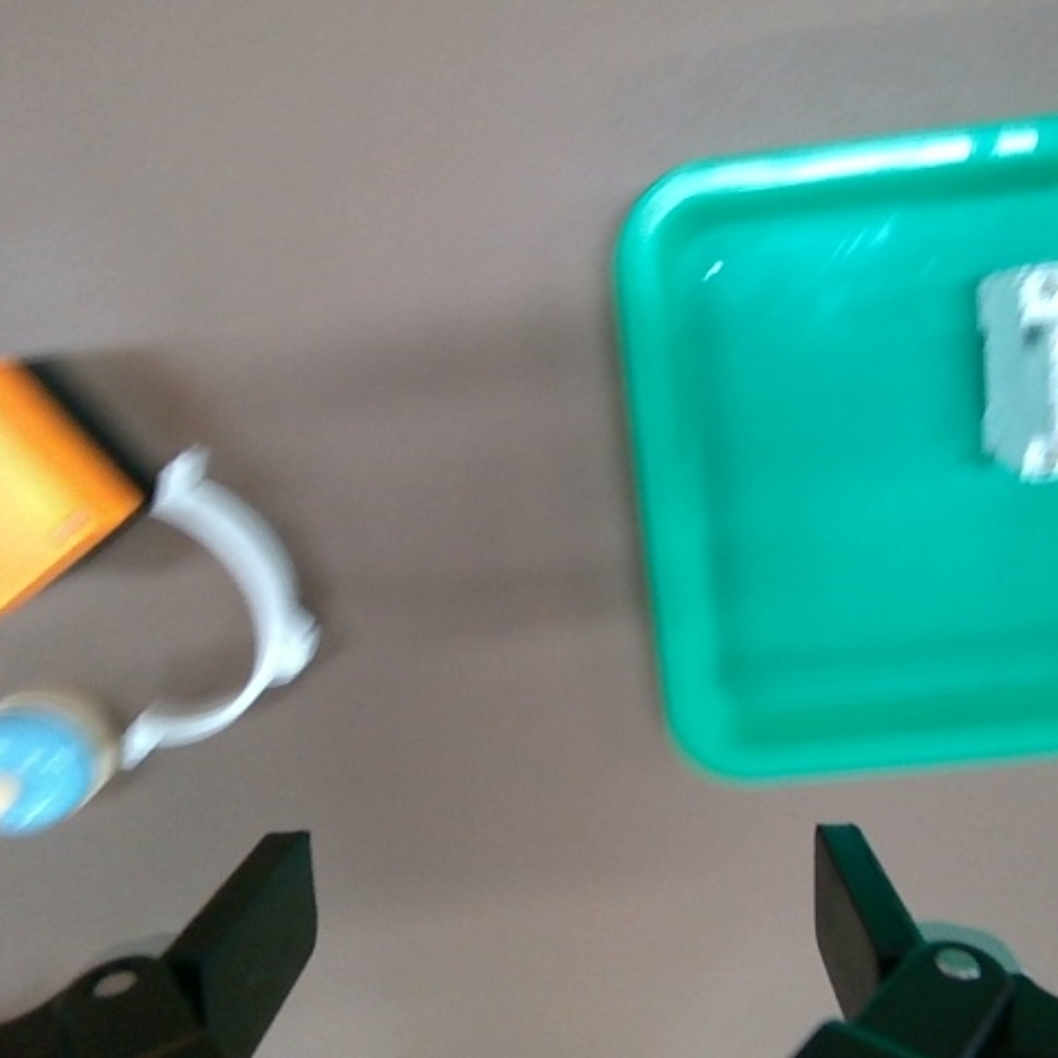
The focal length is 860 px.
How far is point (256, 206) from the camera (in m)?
0.345
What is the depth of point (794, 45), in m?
0.323
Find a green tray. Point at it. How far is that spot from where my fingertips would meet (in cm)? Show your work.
Where the fingertips would meet: at (563, 843), depth ≈ 16.4 cm
Green tray: at (876, 600), depth ≈ 38.9 cm
Ahead = object depth − fingertip depth = 38.9 − 16.4 = 22.5 cm
Right of the fingertips ≈ 12.8 cm
Down from the fingertips ≈ -2.9 cm
Total distance = √(ahead² + right² + down²) = √(22.5² + 12.8² + (-2.9)²) = 26.0 cm
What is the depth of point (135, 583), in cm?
39.7
